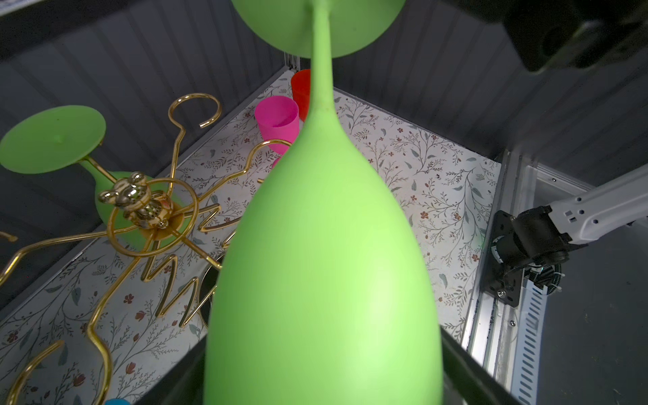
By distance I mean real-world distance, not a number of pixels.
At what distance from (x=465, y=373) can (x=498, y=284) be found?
1.655 ft

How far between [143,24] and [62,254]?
453mm

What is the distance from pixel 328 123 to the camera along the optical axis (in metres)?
0.081

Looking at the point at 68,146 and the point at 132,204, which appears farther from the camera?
the point at 68,146

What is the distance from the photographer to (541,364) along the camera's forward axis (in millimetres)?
403

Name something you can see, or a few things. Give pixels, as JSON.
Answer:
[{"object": "pink cup", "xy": [277, 120]}, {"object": "red cup", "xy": [300, 89]}]

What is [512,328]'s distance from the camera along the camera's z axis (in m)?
0.426

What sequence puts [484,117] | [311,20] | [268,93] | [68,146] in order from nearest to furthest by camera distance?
[311,20] → [68,146] → [484,117] → [268,93]

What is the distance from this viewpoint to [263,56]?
27.72 inches

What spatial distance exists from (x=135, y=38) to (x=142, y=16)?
0.125 ft

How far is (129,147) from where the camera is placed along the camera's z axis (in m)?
0.486

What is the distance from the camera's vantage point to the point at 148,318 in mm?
406

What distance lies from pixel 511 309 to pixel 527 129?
428mm

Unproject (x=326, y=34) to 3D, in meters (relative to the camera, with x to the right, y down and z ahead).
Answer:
(0.001, -0.064, 0.092)

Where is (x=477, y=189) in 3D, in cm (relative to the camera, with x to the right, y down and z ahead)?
(38.5, -3.1, 57.0)

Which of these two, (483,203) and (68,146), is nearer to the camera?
(68,146)

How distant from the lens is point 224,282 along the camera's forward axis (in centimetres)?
6.0

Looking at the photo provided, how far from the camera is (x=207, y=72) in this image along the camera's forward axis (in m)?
0.565
